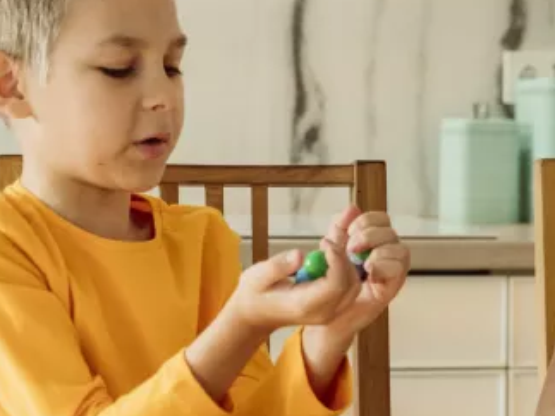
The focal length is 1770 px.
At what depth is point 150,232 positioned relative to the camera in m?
1.58

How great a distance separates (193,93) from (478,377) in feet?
2.73

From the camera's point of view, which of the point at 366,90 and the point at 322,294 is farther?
the point at 366,90

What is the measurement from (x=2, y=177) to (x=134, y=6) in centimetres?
30

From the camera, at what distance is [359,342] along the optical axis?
1.59 m

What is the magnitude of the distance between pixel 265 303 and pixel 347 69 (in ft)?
6.44

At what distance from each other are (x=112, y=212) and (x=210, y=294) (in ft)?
0.38

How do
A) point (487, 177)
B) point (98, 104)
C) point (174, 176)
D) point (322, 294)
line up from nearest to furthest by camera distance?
point (322, 294) < point (98, 104) < point (174, 176) < point (487, 177)

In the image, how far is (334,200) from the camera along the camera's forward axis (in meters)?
3.16

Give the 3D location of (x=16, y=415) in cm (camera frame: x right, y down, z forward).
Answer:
(-19, 16, 136)

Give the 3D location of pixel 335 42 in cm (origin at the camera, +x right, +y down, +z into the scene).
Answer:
(10, -30, 316)

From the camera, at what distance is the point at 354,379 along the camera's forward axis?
5.74 ft

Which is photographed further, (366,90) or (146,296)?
(366,90)

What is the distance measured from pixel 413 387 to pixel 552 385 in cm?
114

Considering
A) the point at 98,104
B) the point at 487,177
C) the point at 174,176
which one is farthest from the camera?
the point at 487,177

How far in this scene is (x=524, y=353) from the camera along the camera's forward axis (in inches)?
102

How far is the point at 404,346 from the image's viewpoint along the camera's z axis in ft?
8.42

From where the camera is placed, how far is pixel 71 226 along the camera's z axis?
149 centimetres

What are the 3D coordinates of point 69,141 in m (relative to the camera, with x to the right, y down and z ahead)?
(-0.17, -0.05, 1.45)

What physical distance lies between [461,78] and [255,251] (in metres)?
1.48

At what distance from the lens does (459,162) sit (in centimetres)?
303

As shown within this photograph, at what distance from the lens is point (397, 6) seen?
10.4 feet

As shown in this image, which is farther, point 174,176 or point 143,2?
point 174,176
